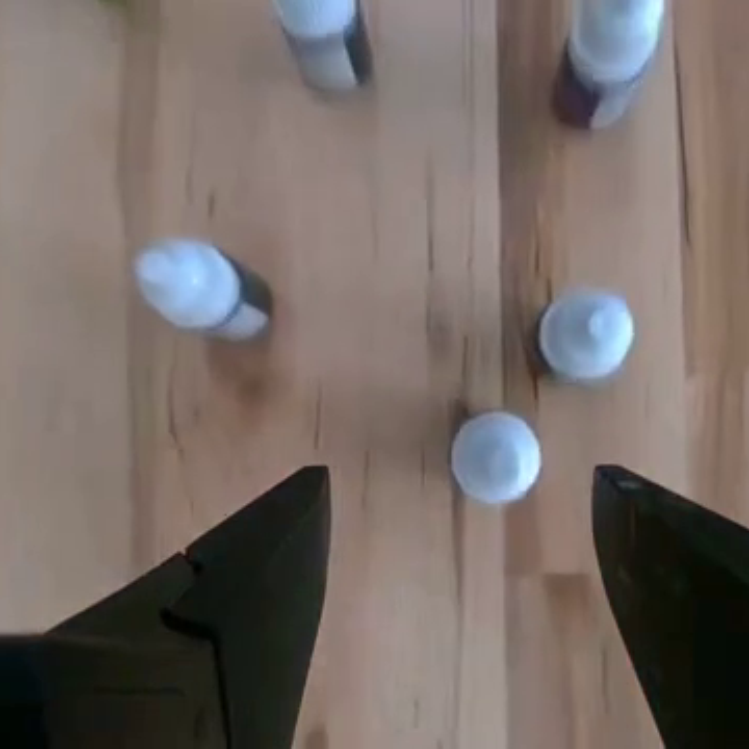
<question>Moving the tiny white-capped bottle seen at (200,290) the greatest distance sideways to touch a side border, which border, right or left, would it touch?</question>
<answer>right</answer>
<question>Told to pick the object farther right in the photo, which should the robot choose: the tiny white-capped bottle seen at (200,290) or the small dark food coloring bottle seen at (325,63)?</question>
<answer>the small dark food coloring bottle</answer>
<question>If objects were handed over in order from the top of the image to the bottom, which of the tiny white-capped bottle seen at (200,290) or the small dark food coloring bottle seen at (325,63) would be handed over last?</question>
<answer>the tiny white-capped bottle</answer>
